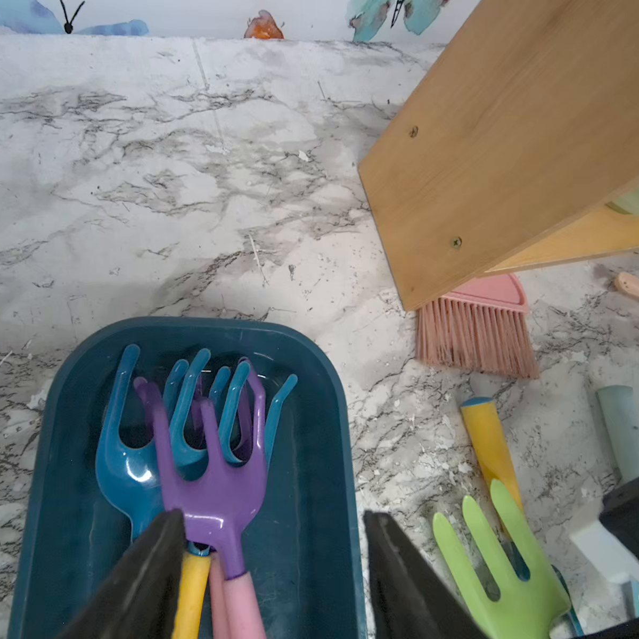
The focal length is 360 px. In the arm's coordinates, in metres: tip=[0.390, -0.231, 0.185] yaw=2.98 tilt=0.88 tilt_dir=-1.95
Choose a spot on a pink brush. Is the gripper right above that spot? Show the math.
Pink brush: pixel (474, 336)
Going straight down, the gripper lands at: (218, 502)
Offset right in the picture: about 0.231 m
Offset up in the picture: about 0.125 m
Picture right, in the arm's axes = (cos(yaw), sin(yaw)) = (cos(2.98), sin(2.98)) = (-0.987, 0.161)
Picture up, in the arm's axes = (-sin(yaw), cos(yaw)) = (-0.161, -0.987)
Move = offset right * picture right + offset up * picture up = 0.231 * (-0.987, 0.161) + 0.125 * (-0.161, -0.987) = (-0.248, -0.086) m
New position = tip + move = (0.390, -0.231) + (-0.248, -0.086) = (0.142, -0.317) m
Distance to move = sqrt((-0.248)^2 + (-0.086)^2) = 0.262 m
Lined up (within 0.02 m)? 0.262 >= 0.02, so no
